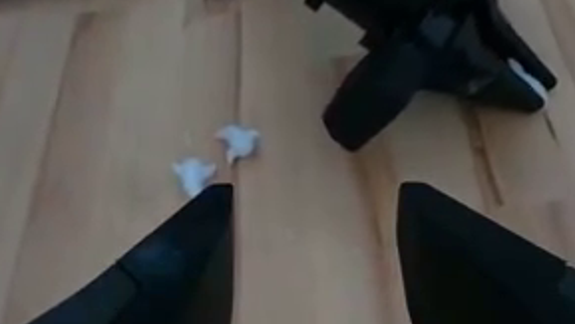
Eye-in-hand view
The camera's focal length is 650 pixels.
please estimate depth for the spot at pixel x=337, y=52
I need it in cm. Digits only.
44.2

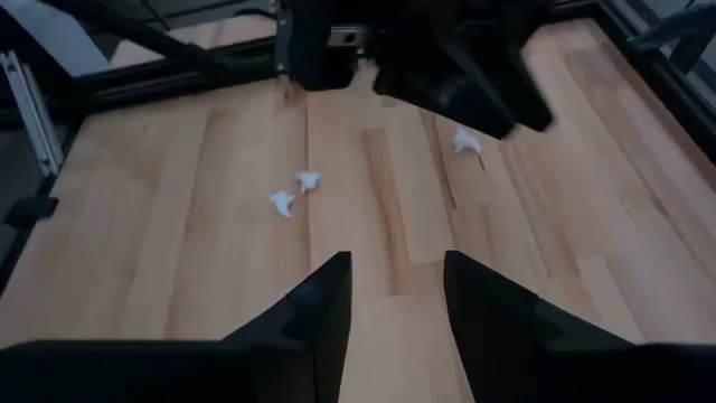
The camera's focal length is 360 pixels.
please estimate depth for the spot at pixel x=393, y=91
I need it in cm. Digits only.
21.3

